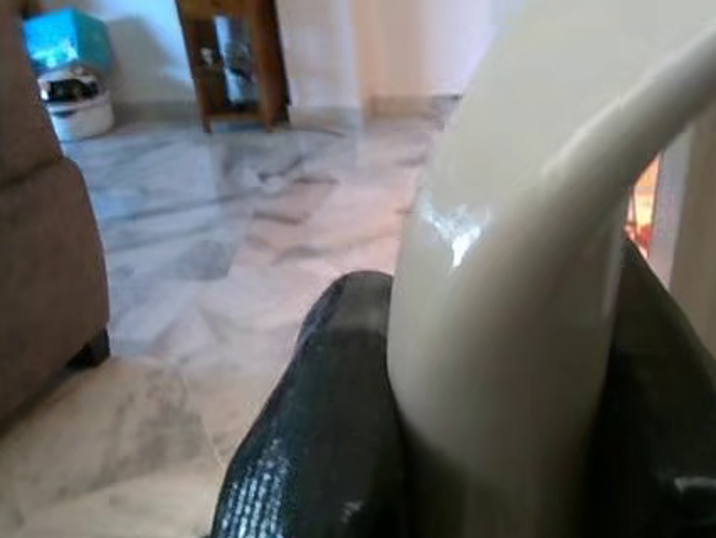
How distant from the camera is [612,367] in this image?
0.066 m

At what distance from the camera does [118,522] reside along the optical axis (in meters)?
1.062

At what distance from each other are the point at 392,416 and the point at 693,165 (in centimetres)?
95.3

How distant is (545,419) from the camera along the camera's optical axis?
2.36 inches

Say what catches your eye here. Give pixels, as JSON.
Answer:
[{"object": "dustpan handle", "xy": [542, 256]}]

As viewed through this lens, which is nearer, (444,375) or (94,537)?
(444,375)

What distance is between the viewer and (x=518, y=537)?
0.217 feet

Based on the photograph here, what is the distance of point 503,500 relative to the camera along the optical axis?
6.4cm

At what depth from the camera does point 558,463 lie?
64mm

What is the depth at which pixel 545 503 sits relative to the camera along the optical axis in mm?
66

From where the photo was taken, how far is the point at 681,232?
932 millimetres

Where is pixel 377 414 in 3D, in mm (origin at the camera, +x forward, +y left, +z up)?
(61, -2, -13)

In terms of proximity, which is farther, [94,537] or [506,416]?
[94,537]

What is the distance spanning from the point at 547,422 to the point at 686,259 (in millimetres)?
996

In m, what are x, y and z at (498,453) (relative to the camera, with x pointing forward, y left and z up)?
(0.061, -0.013, -0.017)

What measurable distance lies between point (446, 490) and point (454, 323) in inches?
0.68
